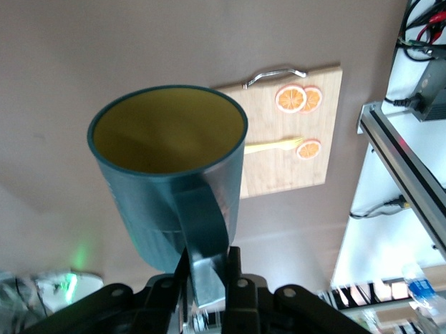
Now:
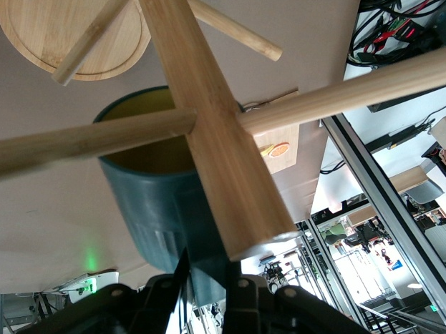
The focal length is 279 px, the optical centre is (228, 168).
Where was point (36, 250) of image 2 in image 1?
[29, 201]
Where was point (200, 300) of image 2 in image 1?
moved
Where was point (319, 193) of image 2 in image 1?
[345, 253]
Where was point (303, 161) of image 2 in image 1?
[333, 184]
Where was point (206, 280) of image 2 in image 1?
moved
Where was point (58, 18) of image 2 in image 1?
out of view
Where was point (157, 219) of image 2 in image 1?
moved
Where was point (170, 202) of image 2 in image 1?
moved
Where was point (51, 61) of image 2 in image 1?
out of view
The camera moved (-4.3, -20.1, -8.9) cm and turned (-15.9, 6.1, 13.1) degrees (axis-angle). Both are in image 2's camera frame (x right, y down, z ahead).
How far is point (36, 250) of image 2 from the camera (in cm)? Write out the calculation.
Same point in image 1: (29, 201)
Lens distortion: small
With the camera's turn undone = (29, 201) rotated by (15.9, -6.1, -13.1) degrees = (-10, 174)
Parallax in y = 174 - 250 = -76 px
Pixels from centre = 174 - 168 = 6 px
Depth = (focal length * move down - pixels from centre * move ahead) / parallax = (279 * (-20.1) - 6 * (-8.9)) / (-76) = (-5607.9 - (-53.4)) / (-76) = -5554.5 / (-76) = 73.1 cm
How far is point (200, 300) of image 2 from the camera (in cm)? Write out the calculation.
Same point in image 1: it moved, so can't triangulate
Depth ≈ 14.1 cm
